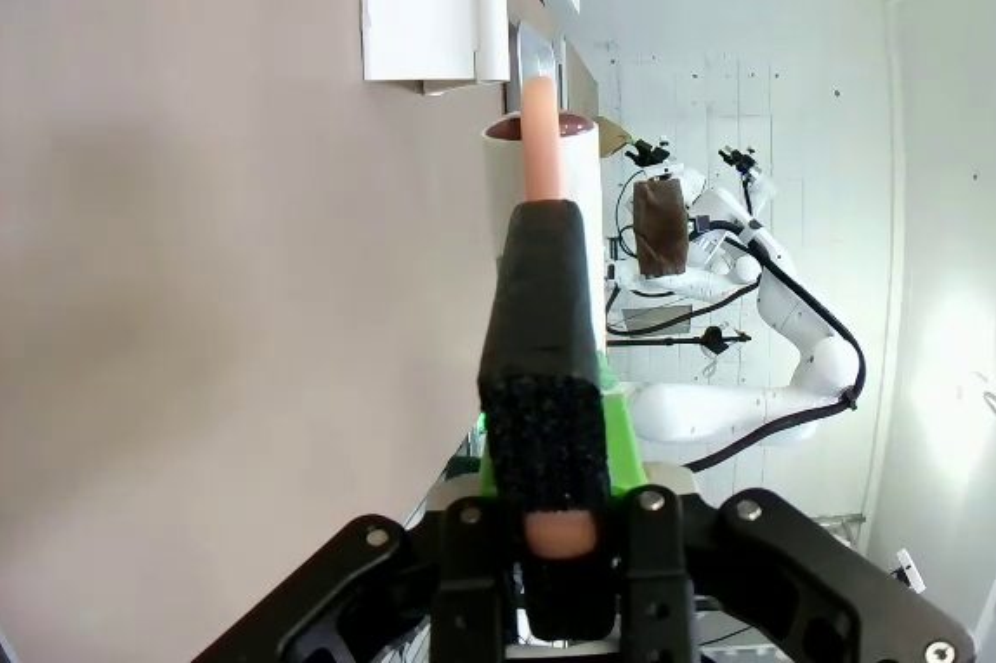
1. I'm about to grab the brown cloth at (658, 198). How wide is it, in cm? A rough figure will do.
Around 9 centimetres.
